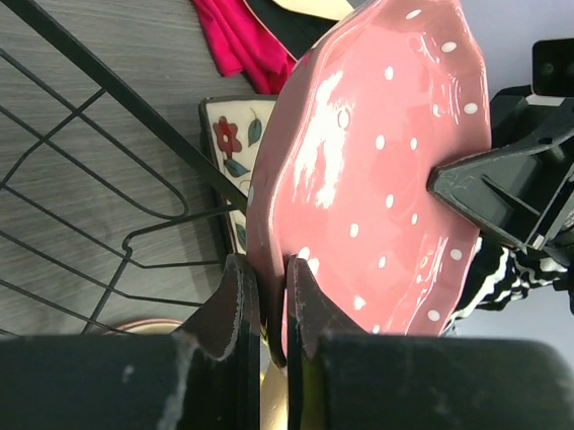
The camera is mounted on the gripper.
Estimate the distance from the camera to the pink plate located at column 381, row 170.
A. 189 mm
B. 94 mm
A
Point column 409, row 39 further away than point column 132, row 273?
A. No
B. Yes
A
Which would the camera see as farther away: point column 191, row 173 or point column 71, row 190?
A. point column 71, row 190
B. point column 191, row 173
B
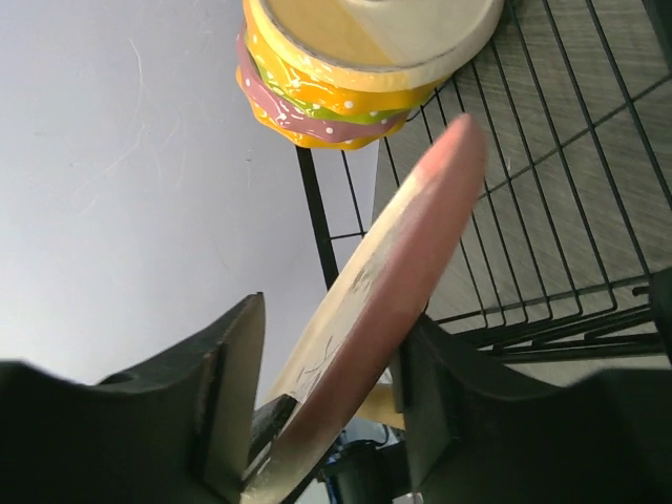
Estimate the distance from the camera to the cream underside located at column 410, row 242.
A. 157 mm
B. 109 mm
B
Point column 247, row 78 further away than point column 97, row 210?
A. No
B. Yes
A
Which would the camera see as farther away: point column 513, row 230 or point column 92, row 368?
A. point column 513, row 230
B. point column 92, row 368
B
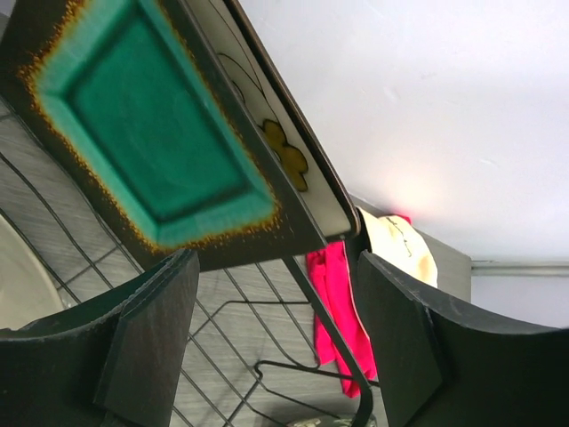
Estimate the distance from the camera to the cream flowered plate located at column 298, row 165.
A. 196 mm
B. 110 mm
A
The green-centred square plate located at column 151, row 133 further away than point column 61, row 411?
A. No
B. Yes
B
Which would the camera see as farther away: point column 405, row 335 or point column 405, row 259?
A. point column 405, row 335
B. point column 405, row 259
B
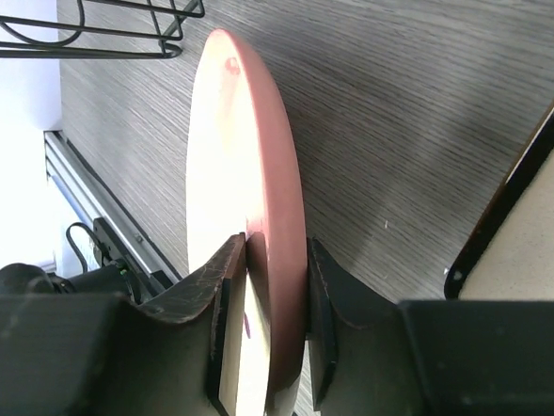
Estimate the distance from the camera to point column 166, row 279.
A. 185 mm
B. 788 mm
C. 382 mm
D. 1629 mm
C
Point column 231, row 178 further away than point column 91, row 40?
A. Yes
B. No
B
Which would the camera see as farther away: point column 452, row 35 or point column 238, row 32?
A. point column 452, row 35
B. point column 238, row 32
B
